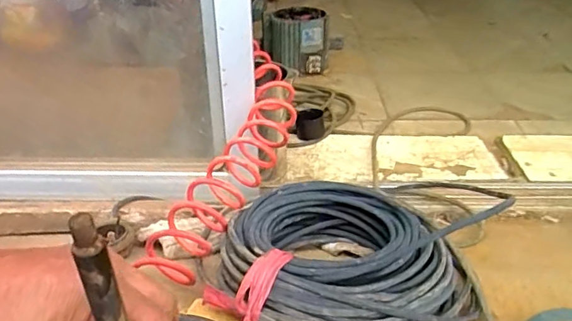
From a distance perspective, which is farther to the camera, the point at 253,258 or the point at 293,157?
the point at 293,157

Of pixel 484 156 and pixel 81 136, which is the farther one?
pixel 484 156

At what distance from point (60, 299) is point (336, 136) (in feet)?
2.855

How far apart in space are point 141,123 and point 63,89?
140 millimetres

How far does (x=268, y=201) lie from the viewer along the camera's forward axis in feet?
2.125

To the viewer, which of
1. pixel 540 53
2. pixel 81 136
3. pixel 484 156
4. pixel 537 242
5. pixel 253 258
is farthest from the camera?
pixel 540 53

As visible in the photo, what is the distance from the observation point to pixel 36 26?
2.490 ft

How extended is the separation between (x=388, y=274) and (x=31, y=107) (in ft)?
2.180

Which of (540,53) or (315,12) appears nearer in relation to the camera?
(315,12)

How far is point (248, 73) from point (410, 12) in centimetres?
120.2

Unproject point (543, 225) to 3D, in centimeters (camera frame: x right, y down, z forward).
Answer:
(43.3, 10.9, 81.0)

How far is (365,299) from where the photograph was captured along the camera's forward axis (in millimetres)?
477

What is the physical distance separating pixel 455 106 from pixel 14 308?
1.113 metres

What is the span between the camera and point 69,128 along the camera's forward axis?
833mm

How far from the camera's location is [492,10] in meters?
1.682

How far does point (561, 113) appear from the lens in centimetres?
114.1

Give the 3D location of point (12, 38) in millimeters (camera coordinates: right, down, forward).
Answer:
(-441, -197, 777)

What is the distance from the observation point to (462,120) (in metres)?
1.118

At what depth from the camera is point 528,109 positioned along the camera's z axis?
1152 millimetres

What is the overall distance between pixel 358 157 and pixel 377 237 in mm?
364

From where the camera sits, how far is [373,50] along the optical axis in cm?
153.1

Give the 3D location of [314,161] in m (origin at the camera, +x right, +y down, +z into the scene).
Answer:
(0.057, 0.002, 0.984)

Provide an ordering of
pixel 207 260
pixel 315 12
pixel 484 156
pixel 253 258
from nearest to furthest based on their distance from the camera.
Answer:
pixel 253 258, pixel 207 260, pixel 484 156, pixel 315 12
